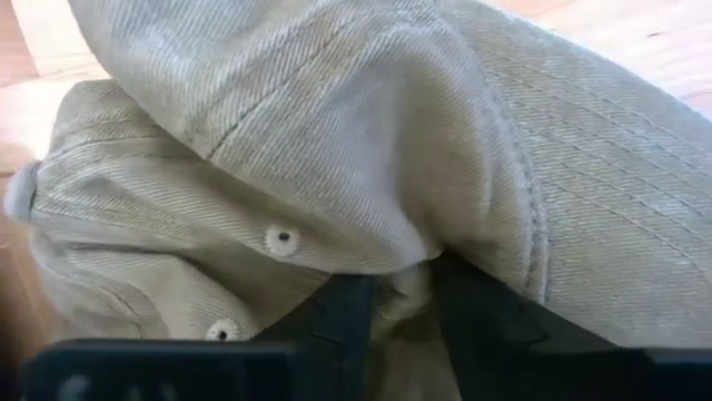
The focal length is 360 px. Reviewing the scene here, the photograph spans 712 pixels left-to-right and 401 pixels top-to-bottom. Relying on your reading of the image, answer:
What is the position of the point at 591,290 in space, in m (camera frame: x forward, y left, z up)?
(0.093, -0.061, -0.022)

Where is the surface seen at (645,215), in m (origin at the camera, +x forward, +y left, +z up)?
(0.091, -0.073, -0.003)

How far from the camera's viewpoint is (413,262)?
0.303 ft

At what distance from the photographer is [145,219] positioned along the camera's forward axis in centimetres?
9.3

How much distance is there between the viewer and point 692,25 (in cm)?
9.0

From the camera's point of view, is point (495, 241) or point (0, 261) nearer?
point (495, 241)

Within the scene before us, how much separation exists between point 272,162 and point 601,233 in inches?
3.28

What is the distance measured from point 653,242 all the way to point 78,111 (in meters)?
0.15

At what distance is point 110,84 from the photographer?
9.3 centimetres

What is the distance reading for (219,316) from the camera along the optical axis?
0.316 ft

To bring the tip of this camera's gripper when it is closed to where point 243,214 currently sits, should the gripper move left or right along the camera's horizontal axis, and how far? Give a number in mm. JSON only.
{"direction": "left", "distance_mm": 39}

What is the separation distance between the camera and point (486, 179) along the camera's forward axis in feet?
0.28

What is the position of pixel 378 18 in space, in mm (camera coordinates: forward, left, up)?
(76, -4, 39)

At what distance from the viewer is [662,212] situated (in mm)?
91

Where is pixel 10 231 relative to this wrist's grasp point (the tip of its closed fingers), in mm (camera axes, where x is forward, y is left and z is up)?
(4, 121, 11)

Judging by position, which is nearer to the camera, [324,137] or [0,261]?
[324,137]

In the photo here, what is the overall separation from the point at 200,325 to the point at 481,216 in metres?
0.08

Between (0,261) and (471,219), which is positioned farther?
(0,261)

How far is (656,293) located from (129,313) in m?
0.14

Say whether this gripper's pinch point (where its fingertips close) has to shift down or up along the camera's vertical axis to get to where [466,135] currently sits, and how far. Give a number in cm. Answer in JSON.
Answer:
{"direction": "up", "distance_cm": 3.5}

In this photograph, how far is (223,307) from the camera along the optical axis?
97 millimetres

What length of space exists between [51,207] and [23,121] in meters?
0.04

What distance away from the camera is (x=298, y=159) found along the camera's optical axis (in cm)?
7.8

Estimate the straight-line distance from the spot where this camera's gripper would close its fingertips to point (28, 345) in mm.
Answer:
127

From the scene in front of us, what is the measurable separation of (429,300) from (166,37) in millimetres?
91
